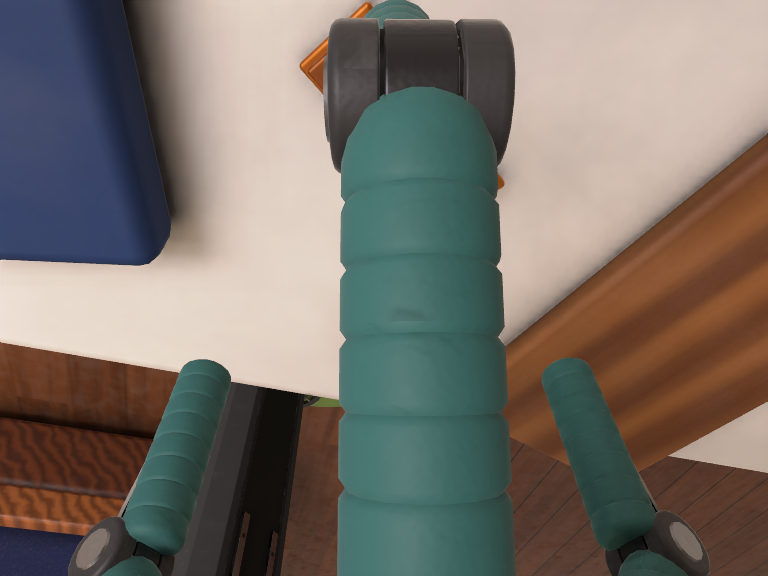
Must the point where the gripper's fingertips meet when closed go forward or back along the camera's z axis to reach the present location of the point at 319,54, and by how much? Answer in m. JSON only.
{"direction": "forward", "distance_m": 0.037}

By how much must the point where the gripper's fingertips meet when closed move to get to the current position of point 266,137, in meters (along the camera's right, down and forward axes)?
(-0.043, -0.054, 0.058)

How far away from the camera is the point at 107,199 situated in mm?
172

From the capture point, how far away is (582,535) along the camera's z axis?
6.314 feet

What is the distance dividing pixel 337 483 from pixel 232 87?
65.58 inches

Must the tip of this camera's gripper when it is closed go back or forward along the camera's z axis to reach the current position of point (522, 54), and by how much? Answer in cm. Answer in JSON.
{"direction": "forward", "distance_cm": 4.1}

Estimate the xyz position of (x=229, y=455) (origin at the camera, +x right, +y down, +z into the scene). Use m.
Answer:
(-0.200, 0.217, 0.686)

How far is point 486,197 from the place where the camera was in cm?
4.2

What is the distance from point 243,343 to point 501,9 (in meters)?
0.178

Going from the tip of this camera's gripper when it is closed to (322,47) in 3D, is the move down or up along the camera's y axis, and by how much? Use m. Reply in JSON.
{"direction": "up", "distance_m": 0.076}

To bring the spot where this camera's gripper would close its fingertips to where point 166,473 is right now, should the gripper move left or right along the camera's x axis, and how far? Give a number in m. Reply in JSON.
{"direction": "left", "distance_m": 0.049}

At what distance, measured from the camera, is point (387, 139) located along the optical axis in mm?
42

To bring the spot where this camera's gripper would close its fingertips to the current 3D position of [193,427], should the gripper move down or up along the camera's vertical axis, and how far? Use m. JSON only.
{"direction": "down", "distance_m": 0.033}

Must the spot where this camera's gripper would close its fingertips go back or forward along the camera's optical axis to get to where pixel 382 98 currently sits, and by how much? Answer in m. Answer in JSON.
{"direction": "back", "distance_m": 0.087}

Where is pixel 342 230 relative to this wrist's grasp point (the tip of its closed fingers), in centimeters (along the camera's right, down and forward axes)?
(-0.5, -0.6, -8.6)

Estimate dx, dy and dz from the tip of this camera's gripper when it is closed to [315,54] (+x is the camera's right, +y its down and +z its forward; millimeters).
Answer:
(-23, -75, 37)

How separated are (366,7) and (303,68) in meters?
0.027

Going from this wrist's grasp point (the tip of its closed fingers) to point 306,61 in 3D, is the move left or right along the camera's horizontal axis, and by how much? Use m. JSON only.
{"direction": "left", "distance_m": 0.026}

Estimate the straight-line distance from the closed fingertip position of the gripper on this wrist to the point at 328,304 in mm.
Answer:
111

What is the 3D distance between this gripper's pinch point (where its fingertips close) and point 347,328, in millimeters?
89
